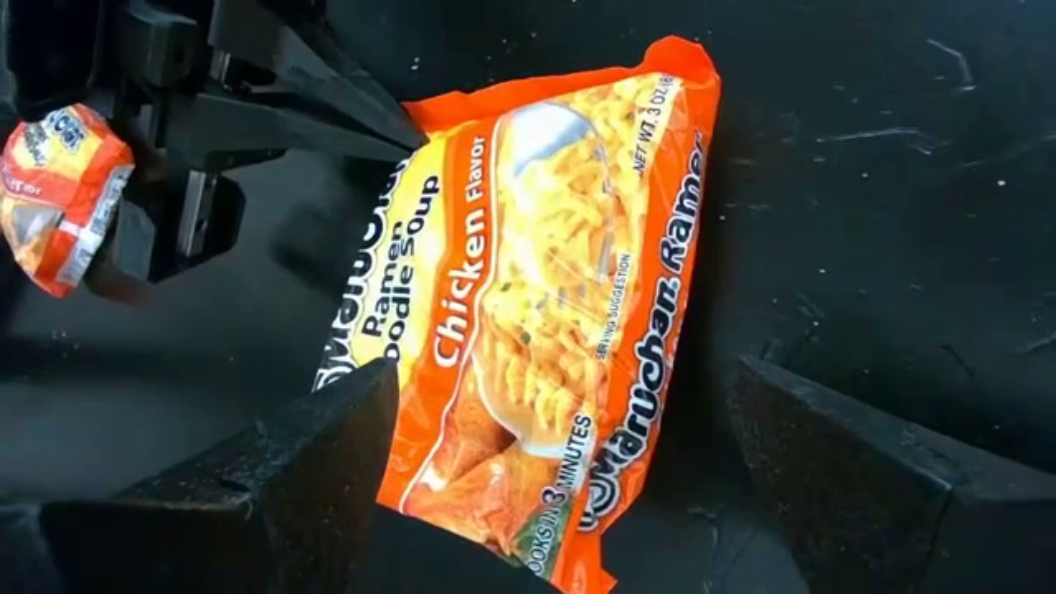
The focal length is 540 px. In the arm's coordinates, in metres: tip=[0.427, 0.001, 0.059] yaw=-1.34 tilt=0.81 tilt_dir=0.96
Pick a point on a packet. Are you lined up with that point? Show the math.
Packet: pixel (528, 330)
Spot straight below the gripper: (616, 387)
Gap right in the image ≈ -0.020 m
Gap up in the image ≈ 0.014 m
Image right, in the arm's axes = (cos(yaw), sin(yaw)) = (cos(-1.34), sin(-1.34)) = (0.229, -0.973)
Image up, in the arm's axes = (-sin(yaw), cos(yaw)) = (0.973, 0.229)
Move = gap right × image right + gap up × image up = -0.020 × (0.229, -0.973) + 0.014 × (0.973, 0.229) = (0.009, 0.023) m
New position = tip + move = (0.427, 0.001) + (0.009, 0.023) = (0.436, 0.024) m
Length of the move = √(0.009² + 0.023²) = 0.025 m
Lined up (within 0.02 m)? 0.025 ≥ 0.02, so no
